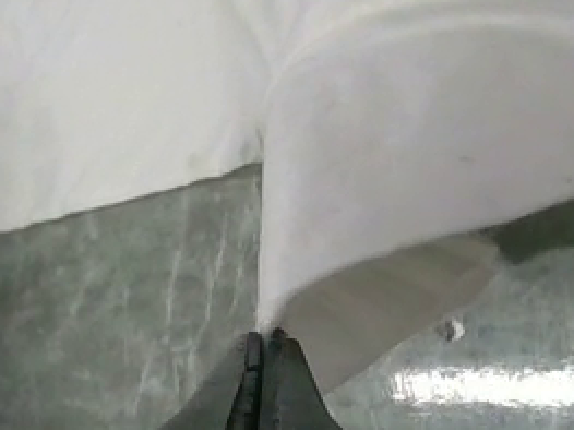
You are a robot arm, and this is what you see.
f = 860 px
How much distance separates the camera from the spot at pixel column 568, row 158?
264 mm from the camera.
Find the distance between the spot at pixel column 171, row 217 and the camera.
It's roughly 436 mm from the lens.
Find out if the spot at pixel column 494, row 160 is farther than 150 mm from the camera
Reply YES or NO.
YES
